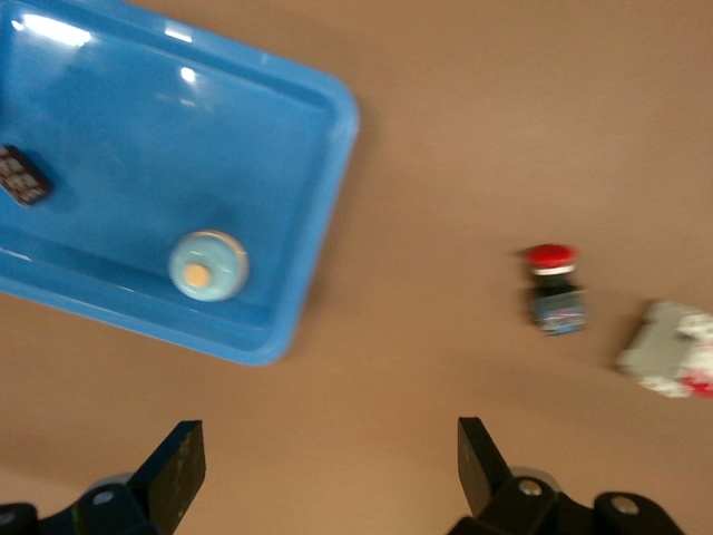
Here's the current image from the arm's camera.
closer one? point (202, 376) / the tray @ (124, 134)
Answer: tray @ (124, 134)
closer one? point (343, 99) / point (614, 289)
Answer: point (343, 99)
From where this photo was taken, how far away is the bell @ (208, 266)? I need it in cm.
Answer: 36.4
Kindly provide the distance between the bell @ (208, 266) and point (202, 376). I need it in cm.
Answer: 13.7
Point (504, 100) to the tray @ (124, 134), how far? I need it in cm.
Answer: 33.3
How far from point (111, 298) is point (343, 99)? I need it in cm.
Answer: 28.0
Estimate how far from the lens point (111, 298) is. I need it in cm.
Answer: 40.2
